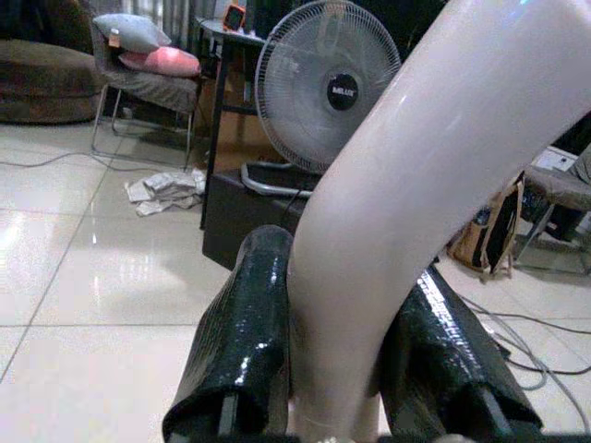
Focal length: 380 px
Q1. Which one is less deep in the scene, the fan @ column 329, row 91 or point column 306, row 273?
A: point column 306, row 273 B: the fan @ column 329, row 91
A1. A

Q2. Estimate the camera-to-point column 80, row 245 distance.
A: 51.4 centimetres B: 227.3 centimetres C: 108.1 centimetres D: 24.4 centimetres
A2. C

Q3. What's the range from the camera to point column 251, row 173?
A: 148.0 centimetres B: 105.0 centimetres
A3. B

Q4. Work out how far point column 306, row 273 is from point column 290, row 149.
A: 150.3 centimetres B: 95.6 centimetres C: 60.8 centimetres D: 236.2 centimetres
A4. B

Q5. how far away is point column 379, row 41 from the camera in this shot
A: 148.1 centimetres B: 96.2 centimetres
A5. B

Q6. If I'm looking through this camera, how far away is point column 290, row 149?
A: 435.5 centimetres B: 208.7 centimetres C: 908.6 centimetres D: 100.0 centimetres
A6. D

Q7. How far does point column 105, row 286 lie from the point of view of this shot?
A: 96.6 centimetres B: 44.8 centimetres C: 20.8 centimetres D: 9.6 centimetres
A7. A

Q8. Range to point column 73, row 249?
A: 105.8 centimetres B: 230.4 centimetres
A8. A

